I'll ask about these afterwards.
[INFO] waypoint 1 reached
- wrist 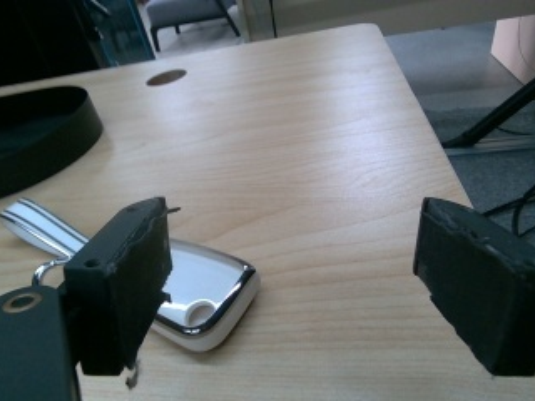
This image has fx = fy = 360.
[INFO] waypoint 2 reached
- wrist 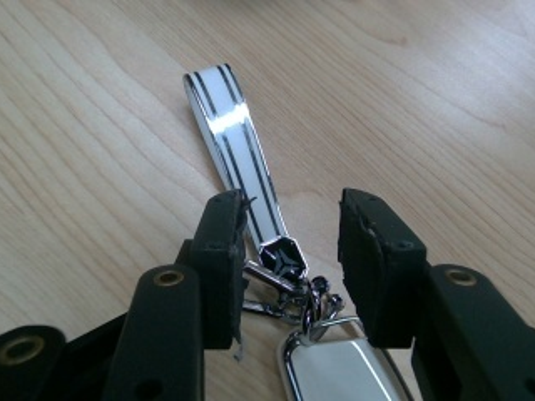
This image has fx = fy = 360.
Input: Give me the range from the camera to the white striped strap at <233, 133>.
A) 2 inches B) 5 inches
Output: B
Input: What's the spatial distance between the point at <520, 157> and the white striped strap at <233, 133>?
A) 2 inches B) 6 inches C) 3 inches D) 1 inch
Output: B
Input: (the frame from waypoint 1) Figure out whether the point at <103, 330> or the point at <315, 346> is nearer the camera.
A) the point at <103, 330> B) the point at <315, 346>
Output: A
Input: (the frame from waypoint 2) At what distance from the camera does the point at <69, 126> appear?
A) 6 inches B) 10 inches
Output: A
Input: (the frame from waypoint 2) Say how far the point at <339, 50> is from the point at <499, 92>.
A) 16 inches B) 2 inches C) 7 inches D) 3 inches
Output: D
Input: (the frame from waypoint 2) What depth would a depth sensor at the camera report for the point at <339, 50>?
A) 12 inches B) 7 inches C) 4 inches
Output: B
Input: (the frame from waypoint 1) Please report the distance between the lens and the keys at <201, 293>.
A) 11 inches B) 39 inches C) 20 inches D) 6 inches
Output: D
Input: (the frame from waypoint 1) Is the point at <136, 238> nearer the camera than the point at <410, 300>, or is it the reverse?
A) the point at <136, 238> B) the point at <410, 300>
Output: A
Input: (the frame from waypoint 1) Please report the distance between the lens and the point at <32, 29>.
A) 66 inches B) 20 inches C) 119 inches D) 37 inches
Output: D
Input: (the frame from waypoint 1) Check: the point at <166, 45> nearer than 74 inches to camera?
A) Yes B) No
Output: B
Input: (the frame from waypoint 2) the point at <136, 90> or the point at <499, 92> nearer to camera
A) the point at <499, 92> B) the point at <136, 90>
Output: B
